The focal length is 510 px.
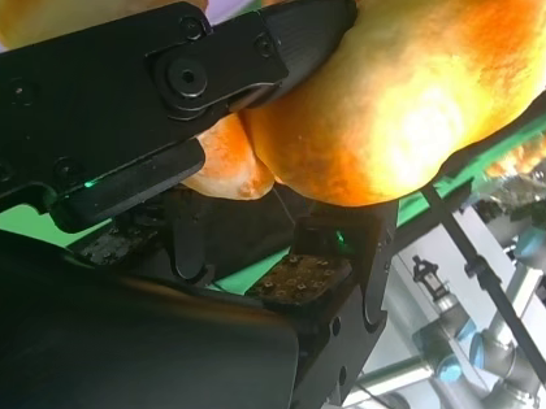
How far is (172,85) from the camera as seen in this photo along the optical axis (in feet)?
0.258

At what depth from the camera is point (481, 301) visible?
1.944 meters

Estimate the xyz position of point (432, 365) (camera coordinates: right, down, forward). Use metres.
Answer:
(0.458, 0.464, 1.435)

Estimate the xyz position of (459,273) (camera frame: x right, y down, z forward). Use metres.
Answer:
(0.743, 0.274, 1.973)

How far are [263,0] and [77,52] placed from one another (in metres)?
0.257

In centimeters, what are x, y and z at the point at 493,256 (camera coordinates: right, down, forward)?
(88.8, 21.0, 198.3)

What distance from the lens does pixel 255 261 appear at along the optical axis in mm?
892

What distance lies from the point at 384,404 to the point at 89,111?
1775 millimetres

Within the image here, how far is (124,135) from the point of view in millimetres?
77

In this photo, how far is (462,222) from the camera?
6.691 feet

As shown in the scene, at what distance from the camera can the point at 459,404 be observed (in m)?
1.643

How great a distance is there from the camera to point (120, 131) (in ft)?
0.252

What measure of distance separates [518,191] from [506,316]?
0.346 m

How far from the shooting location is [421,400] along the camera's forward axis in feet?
5.695

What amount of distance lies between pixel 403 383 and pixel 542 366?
61.6cm

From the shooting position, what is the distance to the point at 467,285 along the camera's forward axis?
1.963 m
